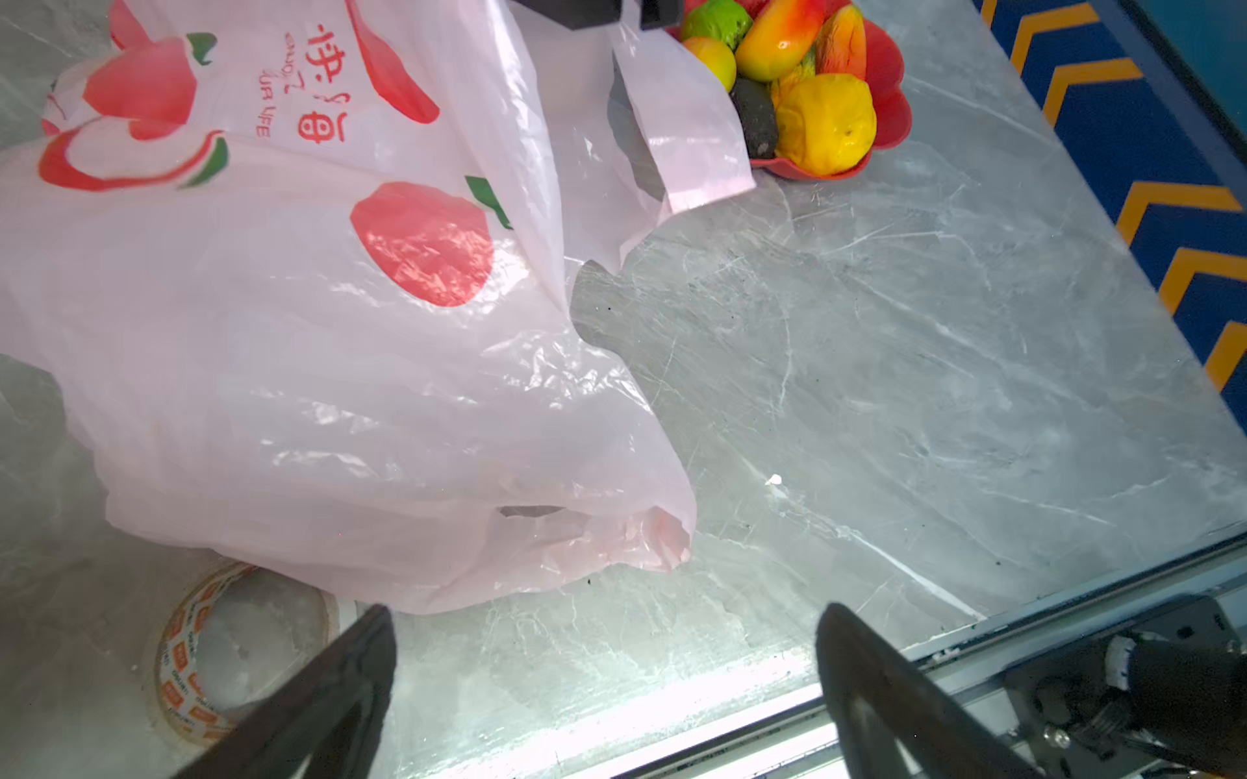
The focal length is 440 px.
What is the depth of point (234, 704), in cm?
24.0
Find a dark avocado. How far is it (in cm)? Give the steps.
Location: (751, 95)
Edge pixels: (745, 78), (769, 158)
Size in pixels = √((769 − 745)² + (158 − 78)²) = 84 px
Real size ≈ 6.8 cm
Distance = focal length × real size ÷ size in pixels = 440 × 6.8 ÷ 84 = 35.6 cm
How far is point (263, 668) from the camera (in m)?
0.246
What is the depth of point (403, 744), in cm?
24.4
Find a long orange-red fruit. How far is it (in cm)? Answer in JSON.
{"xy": [781, 36], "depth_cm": 35.9}
